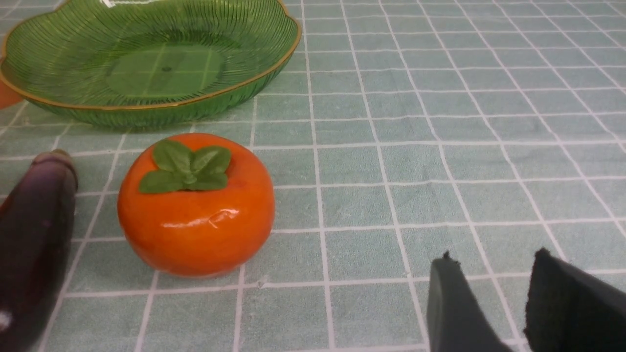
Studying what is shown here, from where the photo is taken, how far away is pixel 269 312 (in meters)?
0.24

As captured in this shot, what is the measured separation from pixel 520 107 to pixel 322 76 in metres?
0.18

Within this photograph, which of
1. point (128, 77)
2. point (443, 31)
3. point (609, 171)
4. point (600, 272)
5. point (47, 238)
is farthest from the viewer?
point (443, 31)

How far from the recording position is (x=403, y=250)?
27.5 cm

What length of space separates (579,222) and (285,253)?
0.20 metres

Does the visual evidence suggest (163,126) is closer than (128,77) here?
Yes

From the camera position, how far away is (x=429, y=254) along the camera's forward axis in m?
0.27

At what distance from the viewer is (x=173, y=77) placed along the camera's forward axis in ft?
1.36

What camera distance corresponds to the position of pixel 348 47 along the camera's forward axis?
1.500 feet

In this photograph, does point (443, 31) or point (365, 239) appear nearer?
point (365, 239)

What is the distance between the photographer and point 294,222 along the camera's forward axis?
11.34 inches

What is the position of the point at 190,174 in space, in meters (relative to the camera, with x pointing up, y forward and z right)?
(0.005, 0.235, -0.070)

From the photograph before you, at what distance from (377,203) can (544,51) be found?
28.7 cm

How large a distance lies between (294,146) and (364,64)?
0.465 ft

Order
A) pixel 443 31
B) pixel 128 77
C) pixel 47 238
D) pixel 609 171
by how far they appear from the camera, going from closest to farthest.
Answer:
pixel 47 238 → pixel 609 171 → pixel 128 77 → pixel 443 31

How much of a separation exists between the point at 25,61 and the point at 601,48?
0.55 metres

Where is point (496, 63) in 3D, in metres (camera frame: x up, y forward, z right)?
(0.118, 0.437, 0.171)

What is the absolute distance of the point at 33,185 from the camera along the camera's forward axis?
26.5 cm

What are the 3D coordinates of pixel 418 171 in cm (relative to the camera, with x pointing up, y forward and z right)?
(0.9, 32.6, 7.1)

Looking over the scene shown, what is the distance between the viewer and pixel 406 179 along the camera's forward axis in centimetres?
31.9

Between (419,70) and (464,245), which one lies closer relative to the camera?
(464,245)

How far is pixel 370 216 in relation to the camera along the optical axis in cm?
29.3

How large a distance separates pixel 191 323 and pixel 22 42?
31.1 centimetres
